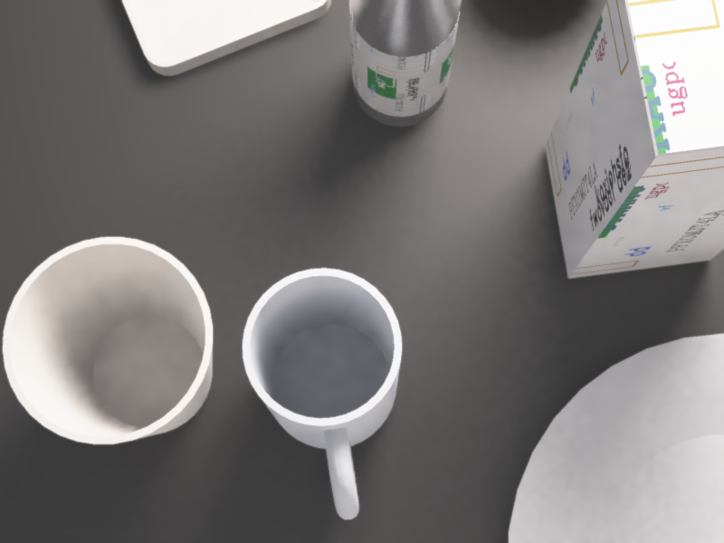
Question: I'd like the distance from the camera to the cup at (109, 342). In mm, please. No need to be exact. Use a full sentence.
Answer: As far as I can tell, the cup at (109, 342) is 595 millimetres from the camera.

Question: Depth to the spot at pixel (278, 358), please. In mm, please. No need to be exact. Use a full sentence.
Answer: As far as I can tell, the spot at pixel (278, 358) is 593 millimetres from the camera.

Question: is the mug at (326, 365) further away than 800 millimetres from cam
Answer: nope

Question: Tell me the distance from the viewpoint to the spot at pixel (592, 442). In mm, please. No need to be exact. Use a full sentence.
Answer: Relative to the camera, the spot at pixel (592, 442) sits at a depth of 572 millimetres.

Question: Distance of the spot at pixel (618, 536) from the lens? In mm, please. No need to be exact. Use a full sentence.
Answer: Looking through the camera, the spot at pixel (618, 536) is about 571 millimetres away.

